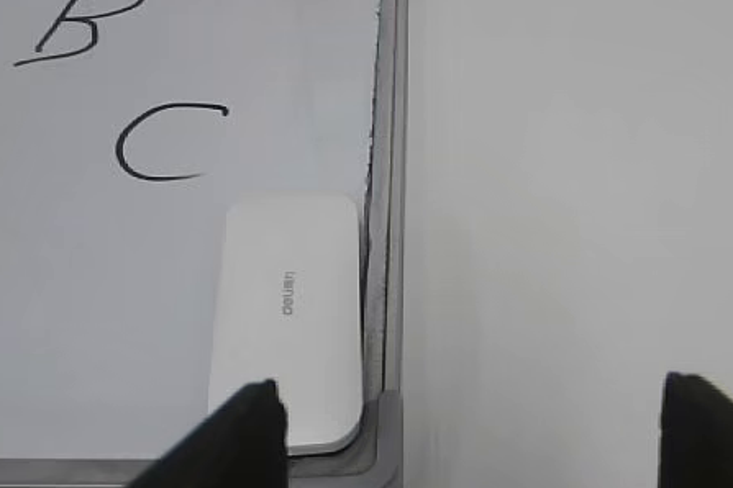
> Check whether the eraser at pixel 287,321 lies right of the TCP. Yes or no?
no
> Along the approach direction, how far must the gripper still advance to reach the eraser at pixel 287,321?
about 0.195 metres
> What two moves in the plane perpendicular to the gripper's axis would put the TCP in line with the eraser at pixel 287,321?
0.072 metres left, 0.086 metres down
